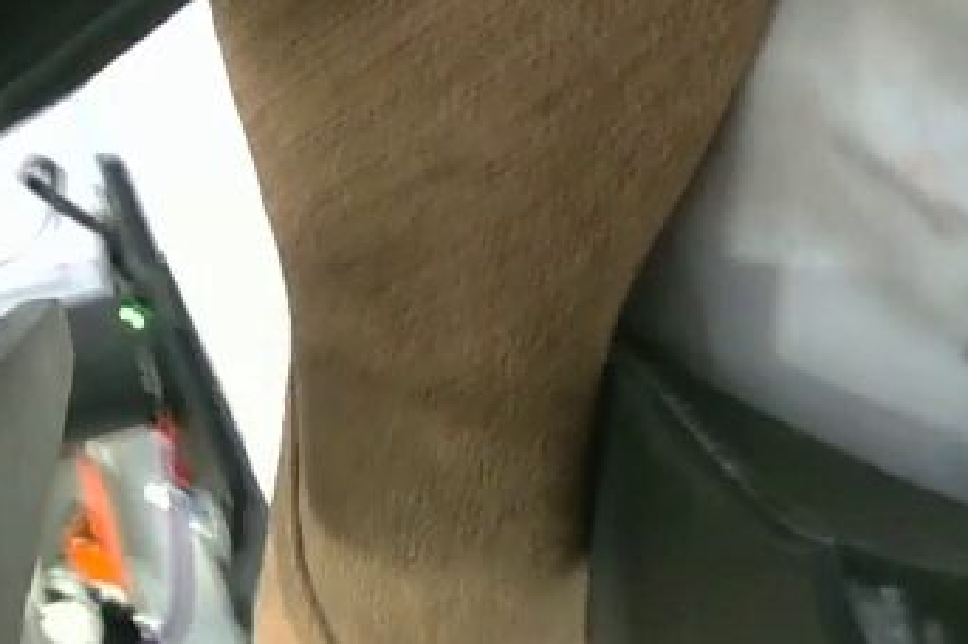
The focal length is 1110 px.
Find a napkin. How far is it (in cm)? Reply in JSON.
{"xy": [517, 145], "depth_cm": 10.8}
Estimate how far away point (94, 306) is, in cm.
47.7
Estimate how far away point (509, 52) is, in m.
0.104
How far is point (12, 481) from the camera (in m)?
0.124
